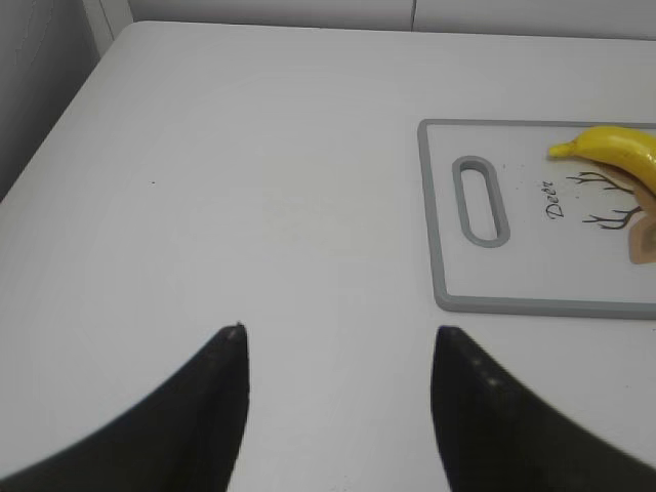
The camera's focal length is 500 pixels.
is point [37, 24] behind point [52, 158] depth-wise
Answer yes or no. Yes
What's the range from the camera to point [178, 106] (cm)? 55.6cm
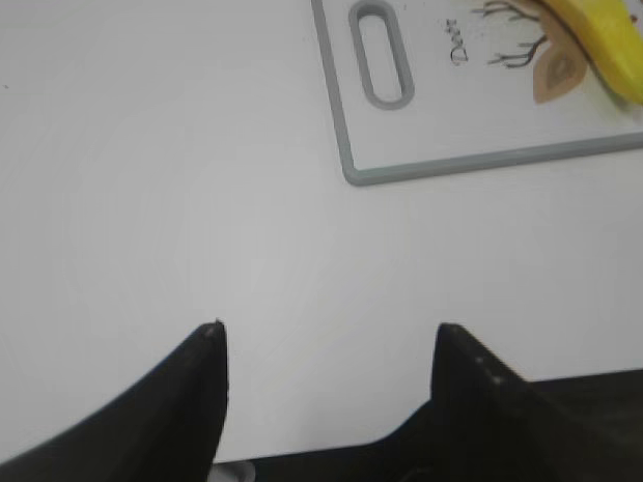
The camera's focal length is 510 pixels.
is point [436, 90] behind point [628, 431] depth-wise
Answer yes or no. Yes
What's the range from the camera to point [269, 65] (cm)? 41.5cm
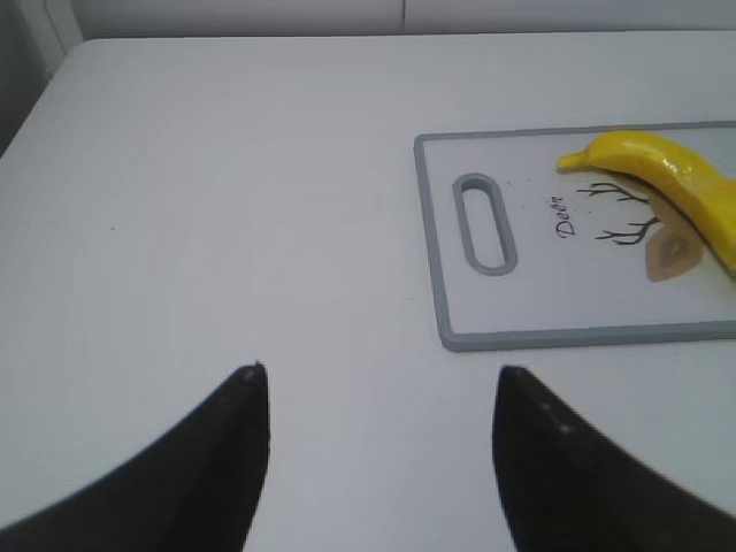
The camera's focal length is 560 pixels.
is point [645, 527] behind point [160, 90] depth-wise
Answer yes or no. No
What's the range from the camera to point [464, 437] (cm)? 35.2cm
